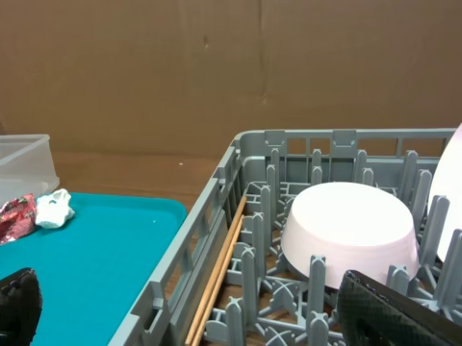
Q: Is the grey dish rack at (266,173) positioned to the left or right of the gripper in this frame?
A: Going by the photo, right.
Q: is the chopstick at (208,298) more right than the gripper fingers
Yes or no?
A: Yes
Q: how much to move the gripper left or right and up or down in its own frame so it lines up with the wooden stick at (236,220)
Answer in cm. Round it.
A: Move 6 centimetres to the right and 15 centimetres down.
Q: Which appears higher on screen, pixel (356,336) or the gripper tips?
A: In the frame, the gripper tips appear higher than pixel (356,336).
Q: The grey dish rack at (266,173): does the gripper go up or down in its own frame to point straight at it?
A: You'd move down.
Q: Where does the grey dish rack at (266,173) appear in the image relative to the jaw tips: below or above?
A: The grey dish rack at (266,173) appears above the jaw tips in the image.
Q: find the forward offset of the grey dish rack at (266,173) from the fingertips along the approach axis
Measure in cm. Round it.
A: Looks like 34 centimetres.
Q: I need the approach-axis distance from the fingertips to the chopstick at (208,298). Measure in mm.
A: 140 millimetres from the fingertips.
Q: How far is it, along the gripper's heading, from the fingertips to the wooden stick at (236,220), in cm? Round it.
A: 26 centimetres in the pointing direction.
